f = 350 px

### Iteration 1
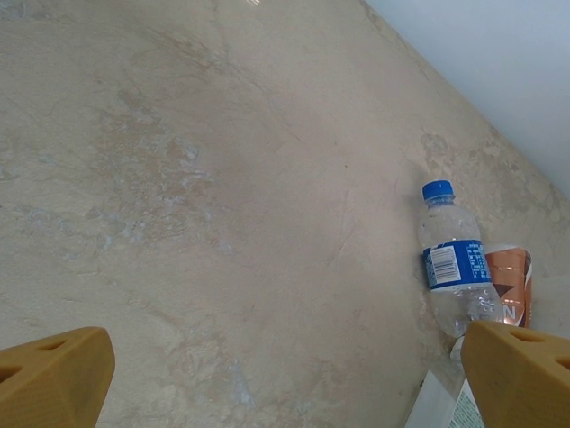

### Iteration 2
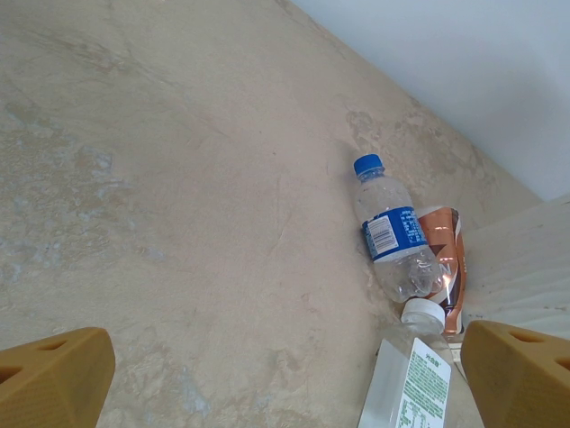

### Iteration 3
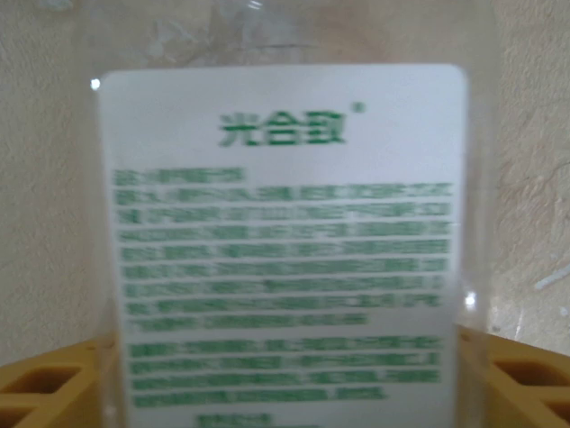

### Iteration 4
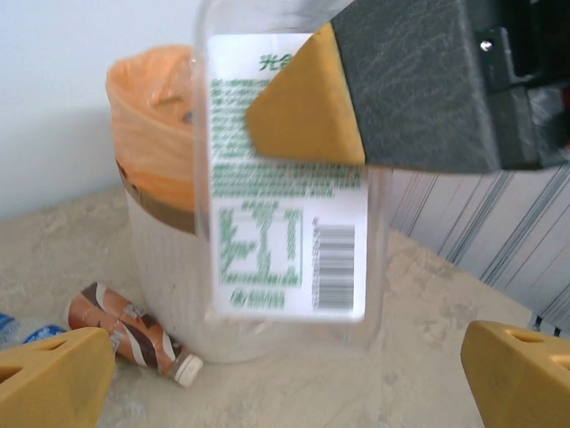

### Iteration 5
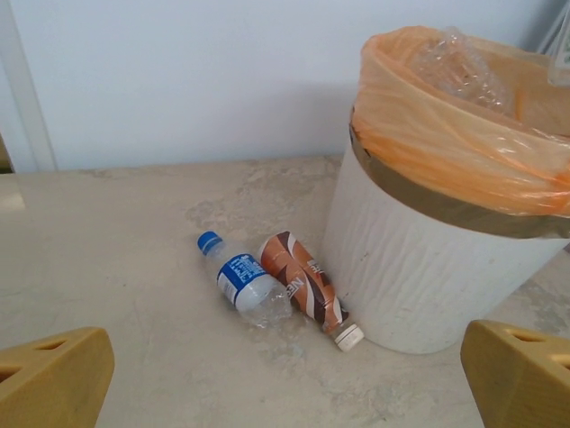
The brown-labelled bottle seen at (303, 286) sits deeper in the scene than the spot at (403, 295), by 6.2 cm.
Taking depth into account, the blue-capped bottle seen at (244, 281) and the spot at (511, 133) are 29.2 cm apart.
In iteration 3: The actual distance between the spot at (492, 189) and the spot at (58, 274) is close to 11.8 cm.
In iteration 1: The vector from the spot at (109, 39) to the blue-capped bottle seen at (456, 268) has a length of 35.6 cm.
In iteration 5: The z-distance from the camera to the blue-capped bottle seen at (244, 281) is 40.3 cm.
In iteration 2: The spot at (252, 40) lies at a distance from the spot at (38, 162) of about 26.9 cm.
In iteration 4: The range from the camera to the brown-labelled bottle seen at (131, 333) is 38.2 cm.
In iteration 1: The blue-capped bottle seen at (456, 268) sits 33.3 cm from the camera.
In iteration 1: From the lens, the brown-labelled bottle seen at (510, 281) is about 35.7 cm away.
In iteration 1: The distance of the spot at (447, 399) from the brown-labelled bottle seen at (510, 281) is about 14.1 cm.
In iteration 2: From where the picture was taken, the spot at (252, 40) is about 39.9 cm away.
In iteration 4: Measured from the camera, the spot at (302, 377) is 43.4 cm away.
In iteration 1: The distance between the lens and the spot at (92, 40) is 25.4 cm.
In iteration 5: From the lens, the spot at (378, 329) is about 41.3 cm away.
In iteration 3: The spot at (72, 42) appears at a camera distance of 8.4 cm.
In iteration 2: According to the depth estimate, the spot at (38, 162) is 22.6 cm from the camera.
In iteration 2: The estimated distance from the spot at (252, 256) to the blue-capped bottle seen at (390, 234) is 14.0 cm.
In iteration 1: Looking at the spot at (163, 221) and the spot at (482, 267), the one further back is the spot at (482, 267).
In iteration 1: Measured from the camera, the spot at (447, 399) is 29.6 cm away.
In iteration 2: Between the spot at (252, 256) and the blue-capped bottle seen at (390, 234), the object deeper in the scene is the blue-capped bottle seen at (390, 234).
